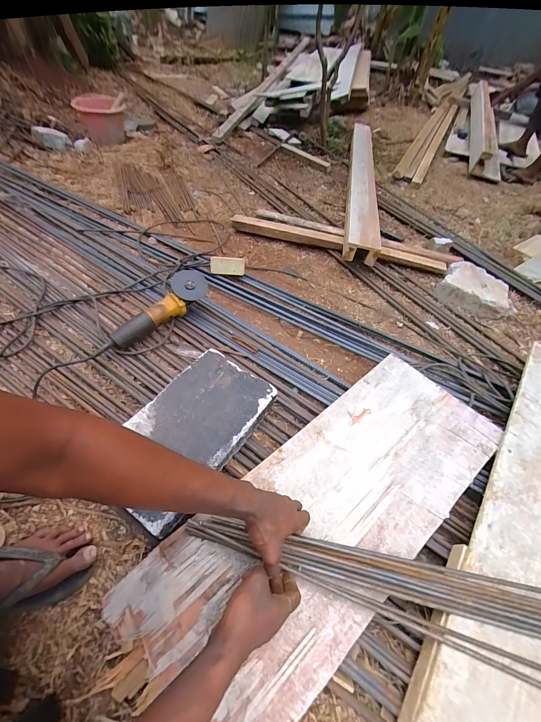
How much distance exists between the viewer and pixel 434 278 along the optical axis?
1.16 metres

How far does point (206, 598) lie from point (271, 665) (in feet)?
0.42

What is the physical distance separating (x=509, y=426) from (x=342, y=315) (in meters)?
0.53

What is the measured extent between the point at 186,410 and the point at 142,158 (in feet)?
5.31

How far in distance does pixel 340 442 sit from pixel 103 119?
93.00 inches

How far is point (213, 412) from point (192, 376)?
10.5 cm

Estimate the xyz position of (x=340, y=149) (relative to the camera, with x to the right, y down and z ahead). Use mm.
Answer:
(465, -1410, 2040)

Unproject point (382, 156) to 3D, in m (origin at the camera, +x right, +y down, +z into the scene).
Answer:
(0.751, -1.365, 2.048)

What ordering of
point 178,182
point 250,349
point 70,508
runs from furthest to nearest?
point 178,182 → point 250,349 → point 70,508

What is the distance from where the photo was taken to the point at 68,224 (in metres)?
1.14

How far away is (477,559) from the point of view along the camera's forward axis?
53.1 cm

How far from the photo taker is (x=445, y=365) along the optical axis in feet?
2.67

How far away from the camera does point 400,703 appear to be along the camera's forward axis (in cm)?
45.5

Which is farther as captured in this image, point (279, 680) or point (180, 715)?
point (279, 680)

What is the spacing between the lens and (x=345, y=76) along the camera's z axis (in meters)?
2.08

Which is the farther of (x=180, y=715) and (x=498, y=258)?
(x=498, y=258)

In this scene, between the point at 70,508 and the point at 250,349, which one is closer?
the point at 70,508

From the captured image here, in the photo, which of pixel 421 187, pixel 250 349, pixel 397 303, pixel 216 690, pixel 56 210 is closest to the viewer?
pixel 216 690

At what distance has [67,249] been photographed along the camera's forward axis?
1033 millimetres

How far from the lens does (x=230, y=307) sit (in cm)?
98.0

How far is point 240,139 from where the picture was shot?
2081mm

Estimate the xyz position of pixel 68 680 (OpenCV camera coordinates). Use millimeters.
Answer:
(-297, 471, 451)

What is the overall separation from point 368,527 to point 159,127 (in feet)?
8.89
